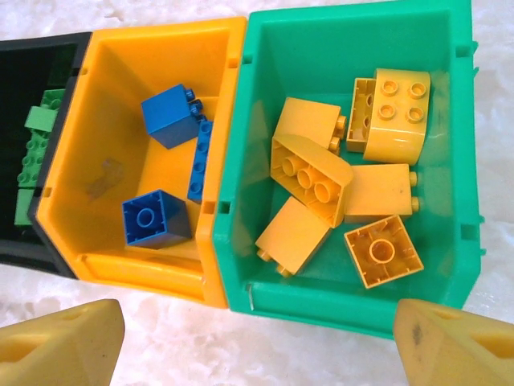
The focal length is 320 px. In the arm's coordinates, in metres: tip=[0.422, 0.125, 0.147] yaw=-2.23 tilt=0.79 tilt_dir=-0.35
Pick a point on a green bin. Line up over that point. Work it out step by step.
Green bin: at (321, 48)
Going straight down, the gripper lands at: (305, 304)
Offset right in the picture ≈ 0.020 m
Offset up in the picture ≈ 0.154 m
Picture right, in the arm's axes = (cos(yaw), sin(yaw)) = (cos(-2.23), sin(-2.23)) = (-0.612, -0.790)
Picture up, in the arm's axes = (-sin(yaw), cos(yaw)) = (0.790, -0.612)
Move = offset right × picture right + offset up × picture up = 0.020 × (-0.612, -0.790) + 0.154 × (0.790, -0.612) = (0.109, -0.110) m
New position = tip + move = (0.422, 0.125) + (0.109, -0.110) = (0.531, 0.015) m
Distance to move = √(0.109² + (-0.110)²) = 0.155 m
Already lined up (within 0.02 m)? 0.155 ≥ 0.02, so no
